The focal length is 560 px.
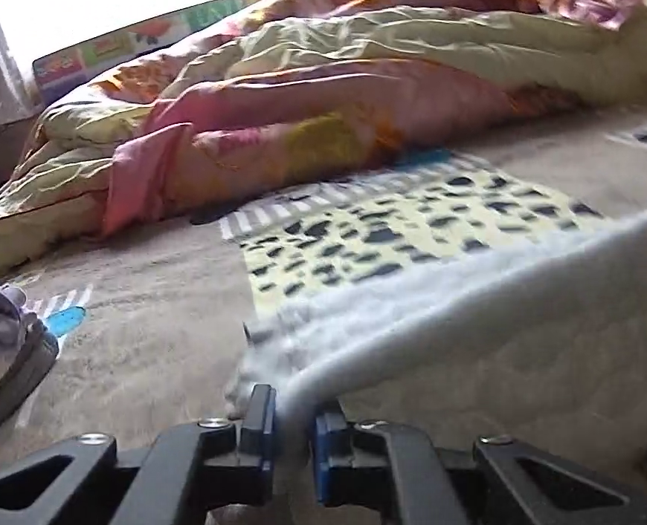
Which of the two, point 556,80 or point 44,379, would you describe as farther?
point 556,80

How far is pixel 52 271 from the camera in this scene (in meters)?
0.682

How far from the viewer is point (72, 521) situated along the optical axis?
0.226 ft

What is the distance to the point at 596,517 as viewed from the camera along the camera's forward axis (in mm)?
65

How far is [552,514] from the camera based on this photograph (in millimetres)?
68

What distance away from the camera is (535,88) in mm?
765

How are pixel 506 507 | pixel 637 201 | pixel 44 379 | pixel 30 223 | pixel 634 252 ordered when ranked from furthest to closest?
pixel 30 223 → pixel 637 201 → pixel 44 379 → pixel 634 252 → pixel 506 507

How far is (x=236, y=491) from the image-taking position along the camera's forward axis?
0.312 ft

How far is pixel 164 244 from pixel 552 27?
67.0 centimetres

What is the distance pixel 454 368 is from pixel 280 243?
0.423 metres

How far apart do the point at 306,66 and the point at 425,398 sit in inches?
30.25

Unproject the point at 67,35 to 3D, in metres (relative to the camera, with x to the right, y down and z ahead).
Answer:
(-0.809, -0.736, 1.530)

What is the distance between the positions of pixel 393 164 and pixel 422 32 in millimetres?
232

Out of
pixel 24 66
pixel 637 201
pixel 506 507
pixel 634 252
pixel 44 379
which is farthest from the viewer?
pixel 24 66

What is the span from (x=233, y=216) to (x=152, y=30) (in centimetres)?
113.6

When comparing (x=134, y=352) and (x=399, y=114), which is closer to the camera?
(x=134, y=352)

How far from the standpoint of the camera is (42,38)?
1.513m

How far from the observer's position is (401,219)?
0.525 meters

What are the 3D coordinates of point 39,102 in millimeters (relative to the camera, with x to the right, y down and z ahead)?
(-870, -502, 1496)

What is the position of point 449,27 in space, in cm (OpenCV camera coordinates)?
(19.8, -36.4, 78.7)

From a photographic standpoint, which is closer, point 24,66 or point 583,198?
point 583,198

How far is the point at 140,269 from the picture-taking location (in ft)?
1.960
